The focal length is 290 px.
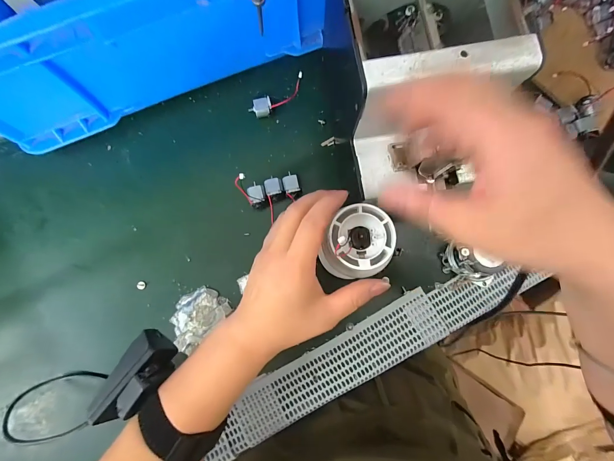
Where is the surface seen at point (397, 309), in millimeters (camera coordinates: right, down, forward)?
(95, 83, 310)

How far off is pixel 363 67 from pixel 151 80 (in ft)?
0.744

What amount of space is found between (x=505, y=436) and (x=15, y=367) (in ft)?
3.480

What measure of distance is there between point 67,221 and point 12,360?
154 millimetres

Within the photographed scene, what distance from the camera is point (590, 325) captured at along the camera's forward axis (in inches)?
6.49

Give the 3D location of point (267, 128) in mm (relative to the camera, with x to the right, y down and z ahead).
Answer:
(-46, -119, 344)

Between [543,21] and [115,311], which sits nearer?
[115,311]

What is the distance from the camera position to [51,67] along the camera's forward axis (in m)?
0.245

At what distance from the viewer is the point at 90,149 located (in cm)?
33.5

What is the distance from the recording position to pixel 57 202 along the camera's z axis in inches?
12.62

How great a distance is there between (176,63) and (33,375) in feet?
1.154

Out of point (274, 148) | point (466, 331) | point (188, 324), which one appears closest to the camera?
point (188, 324)

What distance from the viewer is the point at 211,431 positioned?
22.5 cm

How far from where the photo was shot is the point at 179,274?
1.042 ft

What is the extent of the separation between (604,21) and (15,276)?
724 millimetres

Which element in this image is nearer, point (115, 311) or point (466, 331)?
point (115, 311)

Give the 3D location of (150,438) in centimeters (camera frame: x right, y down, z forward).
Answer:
(-11.1, 14.8, 21.0)

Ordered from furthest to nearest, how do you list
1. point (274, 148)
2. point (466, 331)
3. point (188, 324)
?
point (466, 331), point (274, 148), point (188, 324)

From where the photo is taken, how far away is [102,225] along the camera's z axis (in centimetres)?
32.0

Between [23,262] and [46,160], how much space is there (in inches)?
4.44

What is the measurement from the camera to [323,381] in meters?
0.297

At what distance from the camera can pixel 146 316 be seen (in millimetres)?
311
